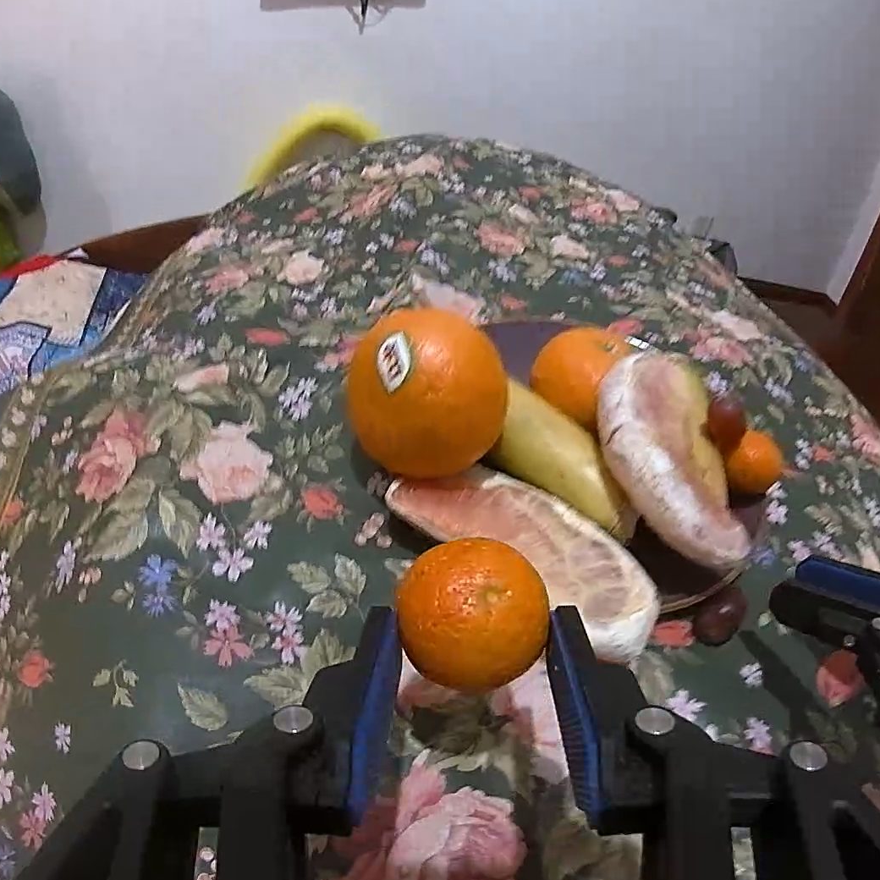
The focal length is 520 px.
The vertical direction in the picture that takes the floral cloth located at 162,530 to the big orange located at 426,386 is up.
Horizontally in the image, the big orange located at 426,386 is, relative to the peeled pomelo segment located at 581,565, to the left.
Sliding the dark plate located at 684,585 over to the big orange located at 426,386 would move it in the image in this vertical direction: up.
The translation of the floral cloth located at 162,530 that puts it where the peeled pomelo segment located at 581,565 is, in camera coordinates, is 0.163 m right, 0.010 m down and 0.002 m back.
